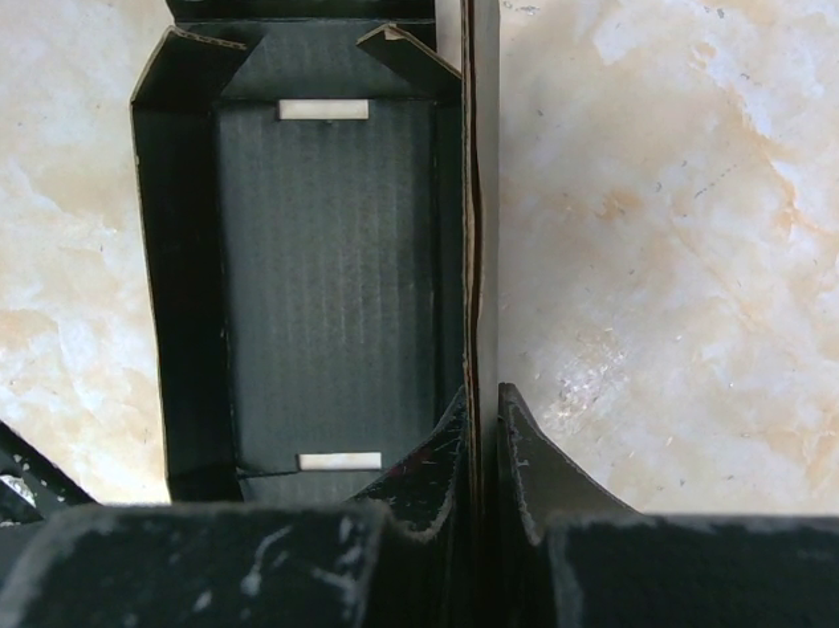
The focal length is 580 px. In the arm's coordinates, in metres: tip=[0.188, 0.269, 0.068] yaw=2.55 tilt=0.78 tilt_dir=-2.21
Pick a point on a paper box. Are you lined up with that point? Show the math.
Paper box: at (321, 273)
Spot straight below the gripper: (487, 360)
Gap right in the picture ≈ -0.057 m
Gap up in the picture ≈ 0.031 m
Picture right, in the arm's axes = (cos(yaw), sin(yaw)) = (cos(2.55), sin(2.55)) = (-0.830, 0.558)
Picture up, in the arm's axes = (-sin(yaw), cos(yaw)) = (-0.558, -0.830)
Move = gap right · picture right + gap up · picture up = -0.057 · (-0.830, 0.558) + 0.031 · (-0.558, -0.830) = (0.030, -0.058) m
Goal = tip + move = (0.188, 0.269) + (0.030, -0.058) = (0.218, 0.211) m
Distance to move = √(0.030² + (-0.058)²) = 0.065 m
Lined up (within 0.02 m)? 0.065 ≥ 0.02, so no
